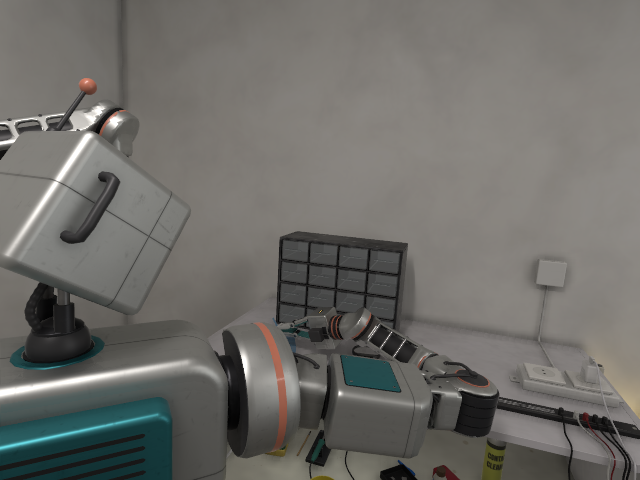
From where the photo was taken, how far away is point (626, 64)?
1.147 metres

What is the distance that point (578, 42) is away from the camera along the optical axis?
1.175m

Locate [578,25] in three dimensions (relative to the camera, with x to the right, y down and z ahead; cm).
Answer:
(76.9, -63.8, 117.0)

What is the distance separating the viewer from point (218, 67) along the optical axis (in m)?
1.544

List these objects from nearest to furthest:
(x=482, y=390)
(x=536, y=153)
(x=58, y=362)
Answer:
(x=58, y=362) → (x=482, y=390) → (x=536, y=153)

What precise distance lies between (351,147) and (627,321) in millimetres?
1056

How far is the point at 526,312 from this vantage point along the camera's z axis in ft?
4.344

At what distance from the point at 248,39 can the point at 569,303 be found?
57.78 inches

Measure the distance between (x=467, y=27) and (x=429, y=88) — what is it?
0.691 feet

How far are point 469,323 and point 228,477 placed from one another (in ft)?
2.998

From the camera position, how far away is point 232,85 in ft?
5.041

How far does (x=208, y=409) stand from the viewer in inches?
20.52

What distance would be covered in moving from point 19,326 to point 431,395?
1447mm

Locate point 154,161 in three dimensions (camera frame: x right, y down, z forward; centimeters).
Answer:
(-71.4, -33.9, 169.7)

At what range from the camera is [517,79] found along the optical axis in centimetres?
123.7

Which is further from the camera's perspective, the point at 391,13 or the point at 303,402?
the point at 391,13

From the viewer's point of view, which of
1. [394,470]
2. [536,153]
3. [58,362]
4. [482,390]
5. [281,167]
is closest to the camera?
[58,362]

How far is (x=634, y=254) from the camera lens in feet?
3.959

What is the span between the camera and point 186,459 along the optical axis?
1.703 feet

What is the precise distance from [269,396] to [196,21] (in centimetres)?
152.0

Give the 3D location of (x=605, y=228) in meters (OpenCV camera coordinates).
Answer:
(0.886, -0.036, 1.221)

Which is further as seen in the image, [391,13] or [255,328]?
[391,13]

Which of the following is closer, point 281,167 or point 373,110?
point 373,110
